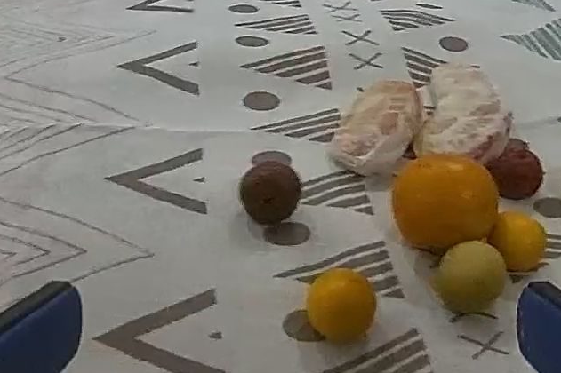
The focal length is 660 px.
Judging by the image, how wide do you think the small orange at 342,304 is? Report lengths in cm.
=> It's about 2.5 cm across.
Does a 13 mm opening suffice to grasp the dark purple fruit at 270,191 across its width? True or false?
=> False.
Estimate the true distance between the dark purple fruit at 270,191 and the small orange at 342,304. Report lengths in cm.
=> About 6.3 cm, straight-line.
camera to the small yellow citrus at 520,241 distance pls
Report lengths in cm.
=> Somewhere near 25.3 cm.
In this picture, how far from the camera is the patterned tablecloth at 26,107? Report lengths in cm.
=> The camera is 31.3 cm from the patterned tablecloth at 26,107.
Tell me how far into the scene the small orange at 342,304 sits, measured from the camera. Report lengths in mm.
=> Looks like 218 mm.
